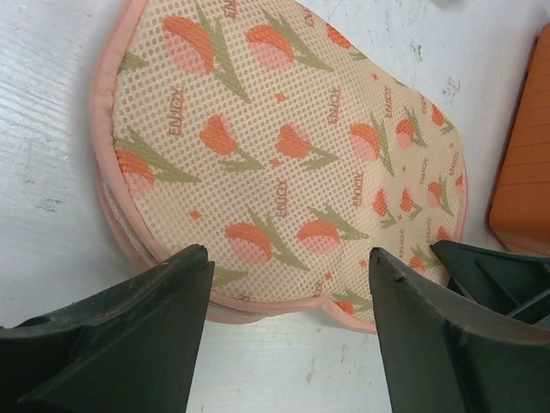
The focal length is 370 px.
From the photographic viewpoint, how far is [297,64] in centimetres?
22.0

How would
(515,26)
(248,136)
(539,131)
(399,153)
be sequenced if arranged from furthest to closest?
(515,26)
(539,131)
(399,153)
(248,136)

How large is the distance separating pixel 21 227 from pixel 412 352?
16.4cm

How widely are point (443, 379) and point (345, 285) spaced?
18.4 centimetres

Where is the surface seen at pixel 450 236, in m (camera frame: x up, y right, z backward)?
(-0.027, 0.163, -0.333)

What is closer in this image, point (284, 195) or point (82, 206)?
point (82, 206)

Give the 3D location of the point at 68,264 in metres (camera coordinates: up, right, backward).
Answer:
(-0.027, -0.095, -0.177)

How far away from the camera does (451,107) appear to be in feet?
1.215

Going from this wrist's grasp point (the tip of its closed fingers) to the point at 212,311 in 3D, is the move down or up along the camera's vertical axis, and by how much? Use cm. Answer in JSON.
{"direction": "down", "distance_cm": 4.0}

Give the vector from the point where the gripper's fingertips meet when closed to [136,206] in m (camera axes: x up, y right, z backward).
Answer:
(0.019, -0.069, -0.027)

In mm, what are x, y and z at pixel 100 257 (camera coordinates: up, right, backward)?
(-25, -84, -185)

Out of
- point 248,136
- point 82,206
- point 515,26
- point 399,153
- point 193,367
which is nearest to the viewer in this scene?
point 193,367

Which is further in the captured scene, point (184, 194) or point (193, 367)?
point (184, 194)

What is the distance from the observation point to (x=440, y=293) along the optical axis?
0.295 feet

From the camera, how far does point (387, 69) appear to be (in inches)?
11.98

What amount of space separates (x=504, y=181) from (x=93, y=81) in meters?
0.438

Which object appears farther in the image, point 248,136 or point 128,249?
point 248,136

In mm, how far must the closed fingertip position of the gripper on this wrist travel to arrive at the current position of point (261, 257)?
64

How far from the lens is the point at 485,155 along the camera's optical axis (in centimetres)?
42.4

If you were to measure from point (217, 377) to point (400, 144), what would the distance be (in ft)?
0.679

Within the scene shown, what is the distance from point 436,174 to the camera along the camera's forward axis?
0.313 meters

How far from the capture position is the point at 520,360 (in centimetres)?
4.3

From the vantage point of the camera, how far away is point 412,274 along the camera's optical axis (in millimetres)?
106

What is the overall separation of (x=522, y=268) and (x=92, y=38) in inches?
13.08

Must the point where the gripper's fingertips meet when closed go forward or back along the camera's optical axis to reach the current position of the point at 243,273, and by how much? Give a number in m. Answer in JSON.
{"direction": "forward", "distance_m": 0.057}

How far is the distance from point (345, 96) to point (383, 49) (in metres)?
0.094

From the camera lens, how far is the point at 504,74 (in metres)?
0.441
